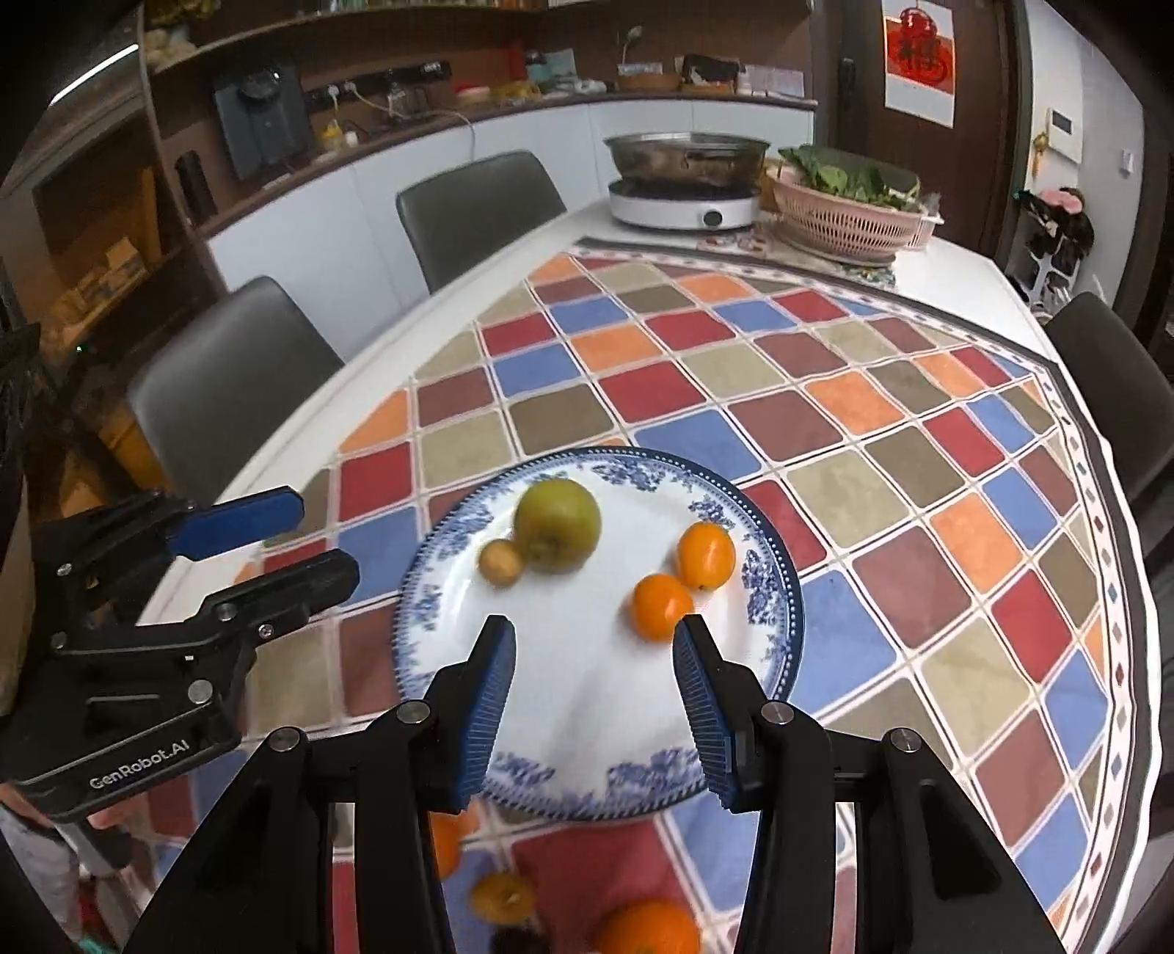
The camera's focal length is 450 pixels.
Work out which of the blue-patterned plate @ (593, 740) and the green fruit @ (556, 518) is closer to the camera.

The blue-patterned plate

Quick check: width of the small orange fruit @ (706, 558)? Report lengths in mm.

31 mm

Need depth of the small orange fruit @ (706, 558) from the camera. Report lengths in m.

0.220 m

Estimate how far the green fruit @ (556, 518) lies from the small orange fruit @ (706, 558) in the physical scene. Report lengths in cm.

7.8 cm

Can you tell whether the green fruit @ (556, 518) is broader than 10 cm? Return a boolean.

False

